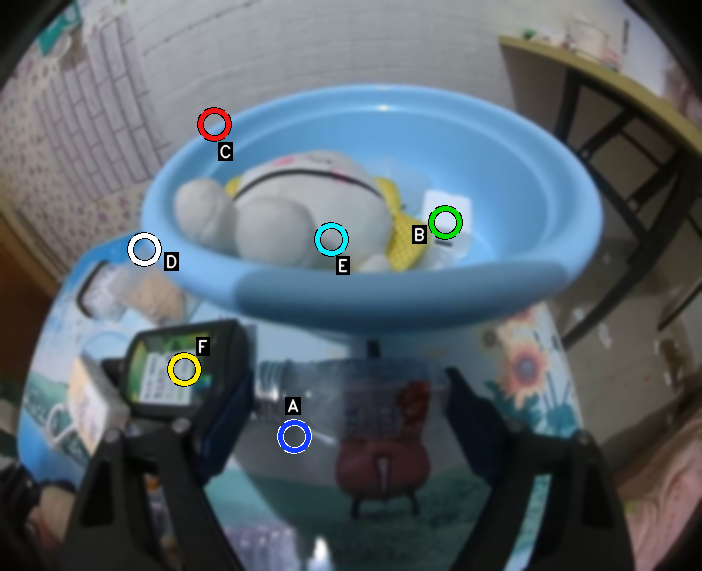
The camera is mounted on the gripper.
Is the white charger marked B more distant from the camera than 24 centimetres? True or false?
false
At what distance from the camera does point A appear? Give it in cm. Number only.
12.3
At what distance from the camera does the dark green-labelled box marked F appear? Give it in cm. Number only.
12.4
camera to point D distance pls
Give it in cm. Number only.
18.5
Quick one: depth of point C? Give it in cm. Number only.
54.1
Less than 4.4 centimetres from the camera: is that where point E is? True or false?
false
